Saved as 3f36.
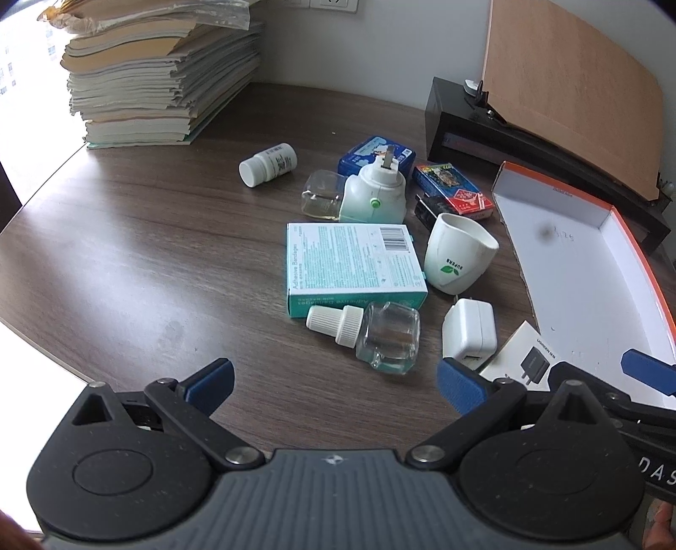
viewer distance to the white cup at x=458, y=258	0.23m
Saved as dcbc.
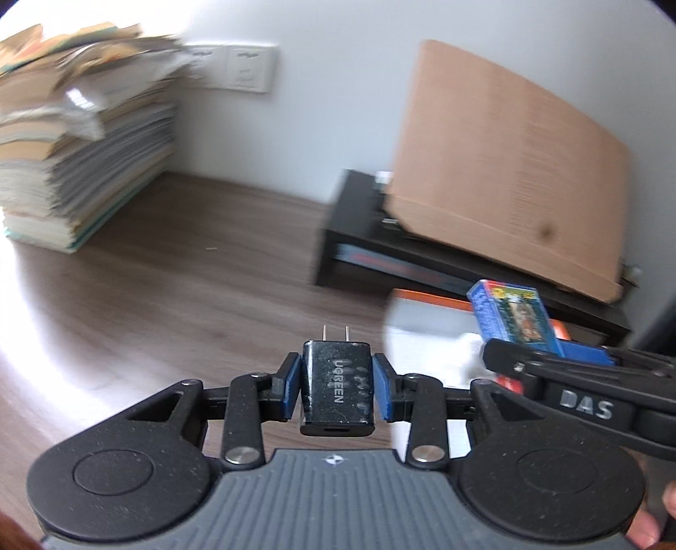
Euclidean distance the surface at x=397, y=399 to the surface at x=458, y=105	0.36m
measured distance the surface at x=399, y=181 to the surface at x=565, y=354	0.25m
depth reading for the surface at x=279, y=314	0.32m
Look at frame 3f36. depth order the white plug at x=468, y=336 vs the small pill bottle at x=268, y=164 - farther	the small pill bottle
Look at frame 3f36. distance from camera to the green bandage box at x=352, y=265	0.23m
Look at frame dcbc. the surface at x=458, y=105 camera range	0.32m
